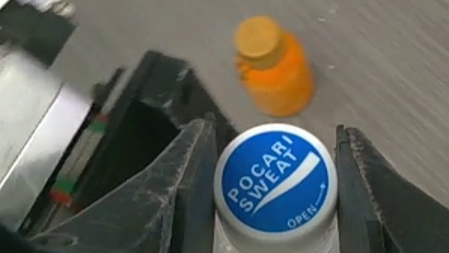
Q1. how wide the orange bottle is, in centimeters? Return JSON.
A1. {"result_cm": 6}

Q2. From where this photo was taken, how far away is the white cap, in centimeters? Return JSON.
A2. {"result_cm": 13}

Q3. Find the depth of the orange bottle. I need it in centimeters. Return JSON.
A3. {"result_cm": 48}

